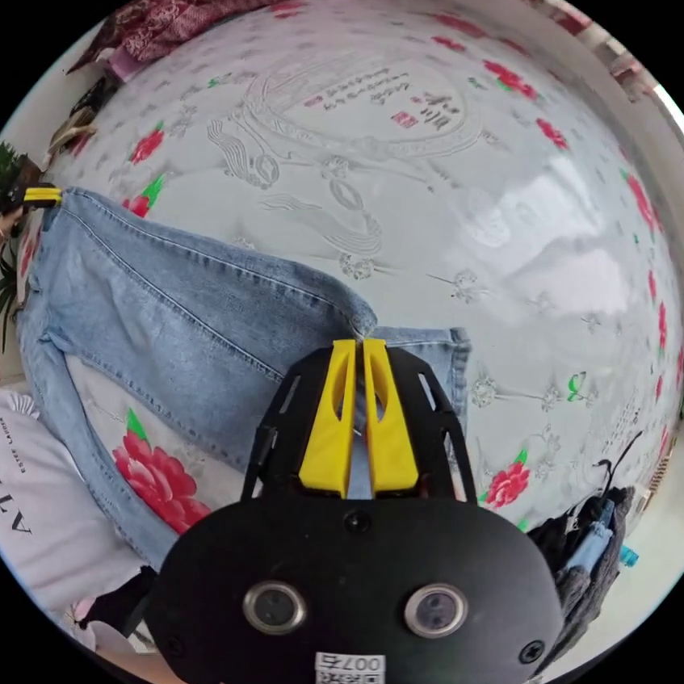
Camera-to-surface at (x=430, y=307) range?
Along the camera's viewing axis, the surface at (x=430, y=307) is 245 millimetres out.
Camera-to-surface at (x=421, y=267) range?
Along the camera's viewing axis, the surface at (x=421, y=267) is 242 millimetres out.
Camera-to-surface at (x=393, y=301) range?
Along the camera's viewing axis, the surface at (x=393, y=301) is 245 millimetres out.
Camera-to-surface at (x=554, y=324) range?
Along the camera's viewing axis, the surface at (x=554, y=324) is 243 millimetres out.
